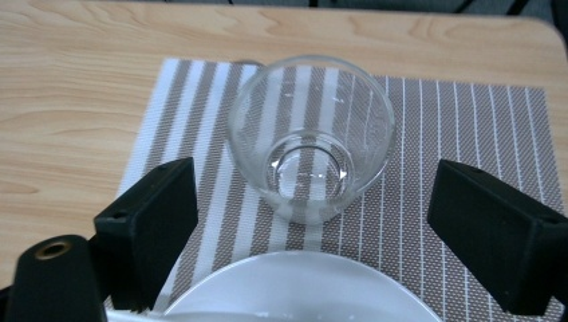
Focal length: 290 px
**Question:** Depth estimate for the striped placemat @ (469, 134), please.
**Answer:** 210 mm

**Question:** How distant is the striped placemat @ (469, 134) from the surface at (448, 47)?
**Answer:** 79 mm

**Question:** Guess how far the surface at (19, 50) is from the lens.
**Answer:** 271 mm

